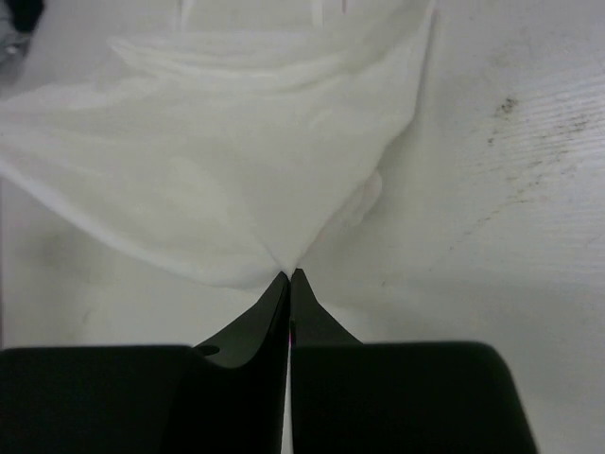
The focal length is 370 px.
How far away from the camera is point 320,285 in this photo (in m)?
0.254

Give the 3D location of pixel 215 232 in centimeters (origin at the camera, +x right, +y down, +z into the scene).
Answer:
(-7.2, 0.1, 30.0)

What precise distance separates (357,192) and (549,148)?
0.343ft

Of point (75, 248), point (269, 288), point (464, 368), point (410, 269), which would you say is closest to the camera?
point (464, 368)

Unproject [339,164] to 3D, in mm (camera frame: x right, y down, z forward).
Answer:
(23, -43, 244)

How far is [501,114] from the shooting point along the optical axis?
0.191m

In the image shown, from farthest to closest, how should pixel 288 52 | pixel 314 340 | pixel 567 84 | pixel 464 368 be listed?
pixel 288 52
pixel 567 84
pixel 314 340
pixel 464 368

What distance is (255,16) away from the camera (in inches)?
11.22

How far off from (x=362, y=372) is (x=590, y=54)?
20.9 cm

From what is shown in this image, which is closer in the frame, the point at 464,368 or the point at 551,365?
the point at 464,368

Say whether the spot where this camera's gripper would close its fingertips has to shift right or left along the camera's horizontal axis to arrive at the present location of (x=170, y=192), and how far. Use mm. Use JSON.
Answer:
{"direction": "left", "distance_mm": 115}

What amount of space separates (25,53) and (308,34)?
1.649 ft

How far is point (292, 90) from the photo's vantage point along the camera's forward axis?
26.4 centimetres

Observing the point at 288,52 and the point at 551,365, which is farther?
the point at 288,52

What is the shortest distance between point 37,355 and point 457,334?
0.208 metres

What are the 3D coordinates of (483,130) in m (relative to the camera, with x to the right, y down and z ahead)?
(0.095, -0.053, 0.196)

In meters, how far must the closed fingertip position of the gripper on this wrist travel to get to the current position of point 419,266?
0.099

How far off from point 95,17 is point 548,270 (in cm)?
51.1

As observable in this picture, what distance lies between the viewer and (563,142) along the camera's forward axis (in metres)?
0.176

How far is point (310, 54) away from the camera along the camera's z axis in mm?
254

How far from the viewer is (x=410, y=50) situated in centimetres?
21.7

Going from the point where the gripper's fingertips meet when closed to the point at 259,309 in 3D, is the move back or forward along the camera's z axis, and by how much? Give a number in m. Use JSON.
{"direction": "back", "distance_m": 0.047}

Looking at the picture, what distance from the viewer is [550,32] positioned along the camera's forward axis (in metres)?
0.178

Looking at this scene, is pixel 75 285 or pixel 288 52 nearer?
pixel 288 52

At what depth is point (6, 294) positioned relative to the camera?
0.596m

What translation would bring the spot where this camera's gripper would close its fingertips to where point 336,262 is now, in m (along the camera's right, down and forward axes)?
(0.026, 0.002, 0.099)

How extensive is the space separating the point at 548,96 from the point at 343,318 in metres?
0.168
